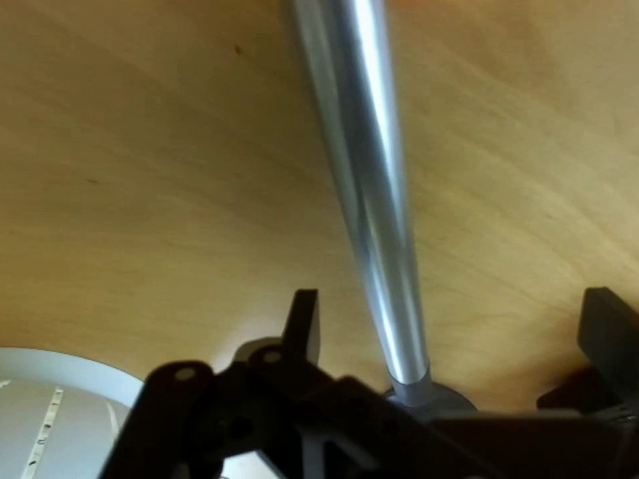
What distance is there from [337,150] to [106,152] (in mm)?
75

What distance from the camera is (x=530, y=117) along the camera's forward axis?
0.483ft

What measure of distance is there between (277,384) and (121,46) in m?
0.097

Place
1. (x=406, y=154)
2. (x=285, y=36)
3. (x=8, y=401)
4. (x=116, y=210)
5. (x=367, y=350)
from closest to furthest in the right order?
(x=285, y=36) → (x=406, y=154) → (x=116, y=210) → (x=8, y=401) → (x=367, y=350)

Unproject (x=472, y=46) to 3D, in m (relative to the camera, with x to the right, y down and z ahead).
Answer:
(0.042, -0.053, 0.131)

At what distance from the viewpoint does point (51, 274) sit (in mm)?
205

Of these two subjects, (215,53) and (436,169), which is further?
(436,169)

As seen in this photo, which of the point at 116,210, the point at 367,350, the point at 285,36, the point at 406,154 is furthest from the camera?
the point at 367,350

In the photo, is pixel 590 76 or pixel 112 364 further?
pixel 112 364

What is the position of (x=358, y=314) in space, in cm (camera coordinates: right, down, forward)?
(1.8, 3.5, 22.7)

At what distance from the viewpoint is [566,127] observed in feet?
0.491

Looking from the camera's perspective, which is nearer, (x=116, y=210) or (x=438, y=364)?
(x=116, y=210)

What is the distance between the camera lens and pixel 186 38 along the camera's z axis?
0.133 metres

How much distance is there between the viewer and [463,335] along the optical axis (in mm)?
238

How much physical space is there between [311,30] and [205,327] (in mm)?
157

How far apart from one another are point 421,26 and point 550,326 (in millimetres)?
169

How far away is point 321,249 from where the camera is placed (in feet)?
0.636

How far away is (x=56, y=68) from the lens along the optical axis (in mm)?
139

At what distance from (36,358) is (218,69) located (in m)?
0.176

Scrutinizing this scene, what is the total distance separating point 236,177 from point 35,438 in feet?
0.425

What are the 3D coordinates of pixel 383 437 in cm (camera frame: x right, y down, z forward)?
(1.1, 3.3, 8.1)

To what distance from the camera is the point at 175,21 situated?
13.0 cm

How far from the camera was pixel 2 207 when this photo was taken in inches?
6.99
